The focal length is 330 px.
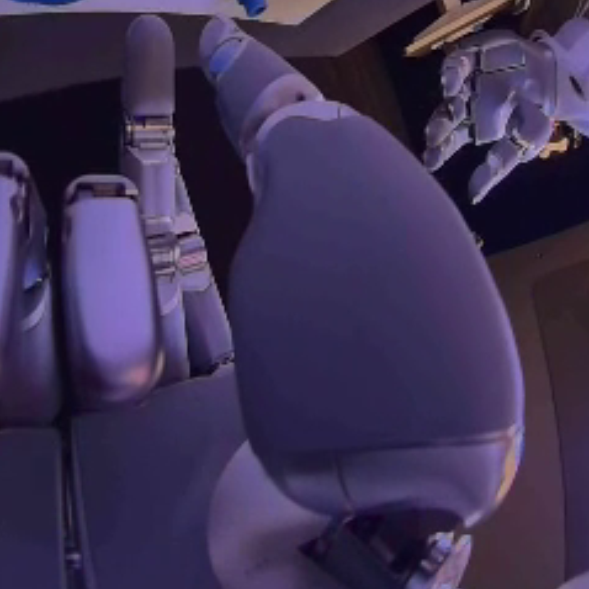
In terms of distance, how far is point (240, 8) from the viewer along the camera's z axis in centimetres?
21.3

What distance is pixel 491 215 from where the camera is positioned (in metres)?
2.874

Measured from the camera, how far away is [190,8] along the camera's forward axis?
178 millimetres

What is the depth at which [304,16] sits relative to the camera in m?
0.303

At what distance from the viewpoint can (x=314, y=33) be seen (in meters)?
0.396

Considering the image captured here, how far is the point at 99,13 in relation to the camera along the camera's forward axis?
0.449 feet

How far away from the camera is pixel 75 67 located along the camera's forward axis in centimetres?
17.8
